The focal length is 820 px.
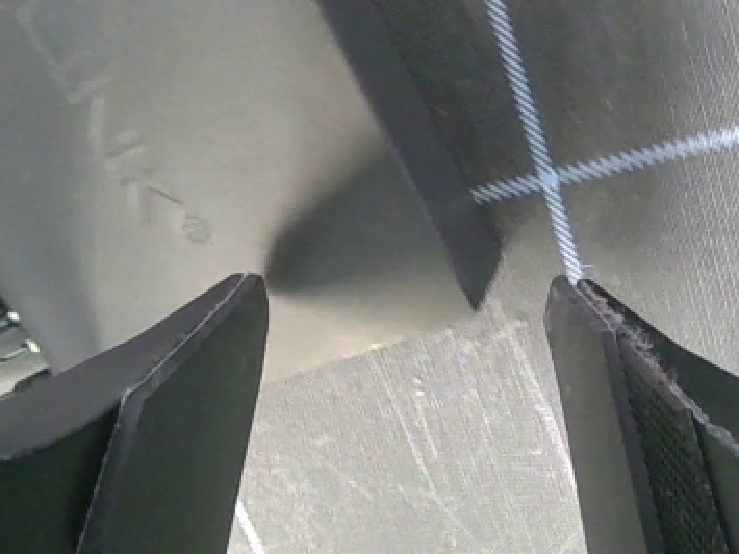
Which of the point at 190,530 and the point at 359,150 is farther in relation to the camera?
the point at 359,150

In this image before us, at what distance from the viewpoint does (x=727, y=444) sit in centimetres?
7.3

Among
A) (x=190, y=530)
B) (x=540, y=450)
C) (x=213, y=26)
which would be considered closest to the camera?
(x=190, y=530)

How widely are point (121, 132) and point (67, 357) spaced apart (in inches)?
2.30

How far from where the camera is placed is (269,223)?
155 mm

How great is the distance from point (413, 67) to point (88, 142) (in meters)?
0.064

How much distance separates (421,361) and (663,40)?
0.086 m

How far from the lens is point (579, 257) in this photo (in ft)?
0.531

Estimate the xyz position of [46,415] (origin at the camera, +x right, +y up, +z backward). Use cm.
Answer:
(-3.2, -1.3, -8.3)

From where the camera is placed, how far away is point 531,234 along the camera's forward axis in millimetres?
163

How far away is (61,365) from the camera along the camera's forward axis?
18.9cm

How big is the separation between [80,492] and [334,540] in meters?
0.153

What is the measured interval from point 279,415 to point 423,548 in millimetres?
49

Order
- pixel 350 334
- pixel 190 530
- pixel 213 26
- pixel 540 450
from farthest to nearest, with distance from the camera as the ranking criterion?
pixel 540 450, pixel 350 334, pixel 213 26, pixel 190 530

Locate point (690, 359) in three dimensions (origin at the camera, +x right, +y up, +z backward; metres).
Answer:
(0.040, -0.010, -0.101)

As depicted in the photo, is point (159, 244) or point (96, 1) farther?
point (159, 244)

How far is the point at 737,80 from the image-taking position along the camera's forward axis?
13.7cm

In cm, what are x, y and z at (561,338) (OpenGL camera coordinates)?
(3.6, -1.1, -15.1)

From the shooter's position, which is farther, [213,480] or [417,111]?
[417,111]

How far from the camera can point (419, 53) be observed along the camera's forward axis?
0.154m

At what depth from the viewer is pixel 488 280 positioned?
0.162m

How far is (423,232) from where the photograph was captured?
5.78 inches

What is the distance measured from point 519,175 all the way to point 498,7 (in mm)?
33
